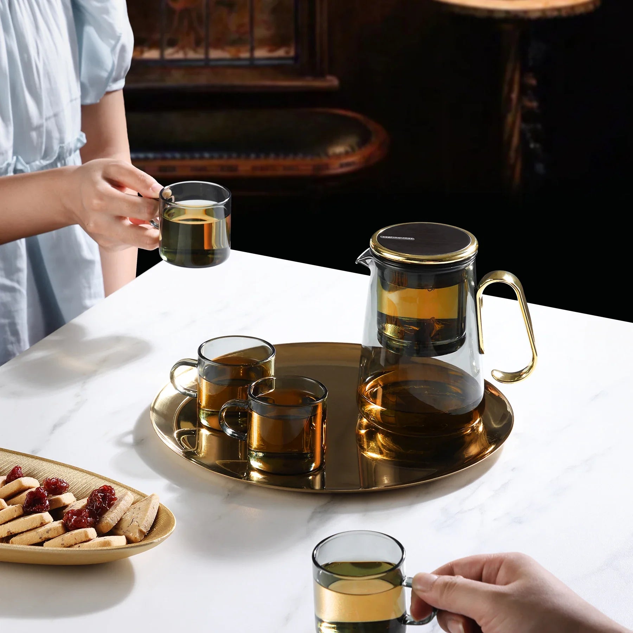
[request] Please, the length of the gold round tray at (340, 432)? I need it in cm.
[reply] I make the gold round tray at (340, 432) about 29.9 centimeters.
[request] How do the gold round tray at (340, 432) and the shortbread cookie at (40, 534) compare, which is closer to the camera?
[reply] The closer one is the shortbread cookie.
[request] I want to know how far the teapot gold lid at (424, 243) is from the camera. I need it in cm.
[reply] 106.3 centimeters, roughly.
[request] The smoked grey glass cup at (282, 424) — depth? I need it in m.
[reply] I'd say 0.998 meters.
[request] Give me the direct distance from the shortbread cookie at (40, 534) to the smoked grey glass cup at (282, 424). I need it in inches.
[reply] Estimated: 8.0 inches.
